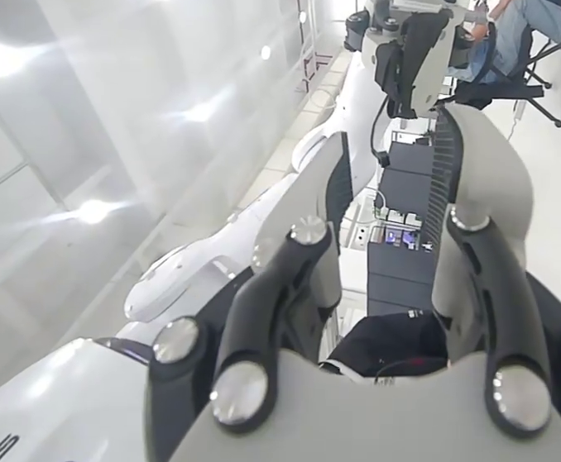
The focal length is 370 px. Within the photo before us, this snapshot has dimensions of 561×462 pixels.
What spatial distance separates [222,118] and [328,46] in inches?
111.79

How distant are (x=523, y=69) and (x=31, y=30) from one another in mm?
3987

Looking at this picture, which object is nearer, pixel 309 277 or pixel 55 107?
pixel 309 277

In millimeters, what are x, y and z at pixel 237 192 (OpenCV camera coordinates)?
(-597, -628, 6017)

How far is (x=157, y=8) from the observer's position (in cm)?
413.5

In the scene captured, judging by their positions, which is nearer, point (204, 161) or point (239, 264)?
point (239, 264)

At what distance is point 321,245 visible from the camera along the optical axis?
89 millimetres

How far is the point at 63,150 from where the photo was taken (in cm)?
404.2

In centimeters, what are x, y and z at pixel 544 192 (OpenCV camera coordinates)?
(179.7, -21.3, 220.2)

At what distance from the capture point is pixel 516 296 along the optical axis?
67 millimetres

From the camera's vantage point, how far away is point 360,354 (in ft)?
3.420

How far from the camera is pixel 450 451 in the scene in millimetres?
58

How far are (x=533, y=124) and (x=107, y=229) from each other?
439.6cm

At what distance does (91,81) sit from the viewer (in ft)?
12.873

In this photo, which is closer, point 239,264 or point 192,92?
point 239,264

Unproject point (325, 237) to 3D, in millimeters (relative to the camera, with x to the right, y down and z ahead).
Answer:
(11, 1, 90)

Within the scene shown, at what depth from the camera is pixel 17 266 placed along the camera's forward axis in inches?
162.96

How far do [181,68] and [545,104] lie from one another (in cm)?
410.5

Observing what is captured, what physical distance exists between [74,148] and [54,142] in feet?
0.600

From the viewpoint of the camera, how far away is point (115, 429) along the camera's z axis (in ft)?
1.408

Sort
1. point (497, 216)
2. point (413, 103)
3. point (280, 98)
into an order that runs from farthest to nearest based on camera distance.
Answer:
point (280, 98) → point (413, 103) → point (497, 216)

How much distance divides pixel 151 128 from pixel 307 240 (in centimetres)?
487.3

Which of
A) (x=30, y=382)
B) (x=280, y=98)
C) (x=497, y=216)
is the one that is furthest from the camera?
(x=280, y=98)
